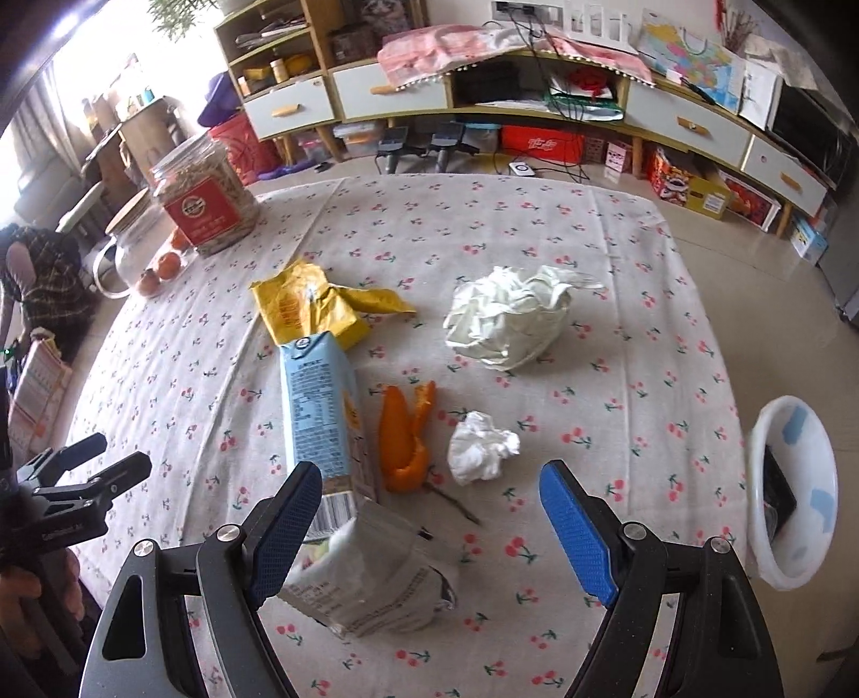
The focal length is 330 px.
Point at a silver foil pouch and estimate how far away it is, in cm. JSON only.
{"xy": [370, 581], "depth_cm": 12.4}
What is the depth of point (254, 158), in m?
1.035
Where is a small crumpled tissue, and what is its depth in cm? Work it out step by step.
Location: (481, 448)
Endpoints: (453, 478), (497, 428)
Size in pixels = √((497 − 453)² + (478 − 428)²) = 67 px
Real size ≈ 3.6 cm
Distance from the camera = focal length × real size ÷ size in pixels = 330 × 3.6 ÷ 67 = 17.7 cm
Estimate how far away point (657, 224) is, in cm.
27.7
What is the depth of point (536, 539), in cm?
16.3
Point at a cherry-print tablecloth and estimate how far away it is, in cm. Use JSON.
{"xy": [591, 300], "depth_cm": 23.2}
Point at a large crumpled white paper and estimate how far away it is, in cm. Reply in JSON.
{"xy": [510, 318], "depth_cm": 17.6}
